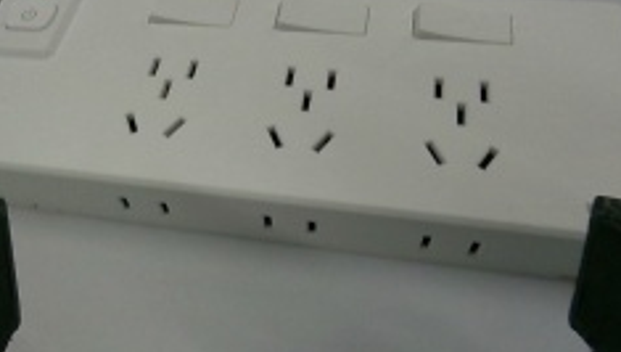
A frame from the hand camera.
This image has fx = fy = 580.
Question: Kindly provide the distance between the spot at pixel column 561, row 86 and the power strip at pixel column 302, row 109.
Answer: 75 millimetres

Question: Give me the depth of the spot at pixel column 130, row 75.
Answer: 180 millimetres

Question: What's the length of the vector from the spot at pixel column 67, row 170 to the spot at pixel column 426, row 138?
Answer: 104 millimetres

Question: How far from the camera would you say the power strip at pixel column 302, row 109 is?
Answer: 176 millimetres

Question: How much distance separates the camera from the spot at pixel column 336, row 107?
Answer: 172 millimetres

Question: What's the distance from my viewpoint to the spot at pixel column 426, row 138?
Answer: 166 millimetres

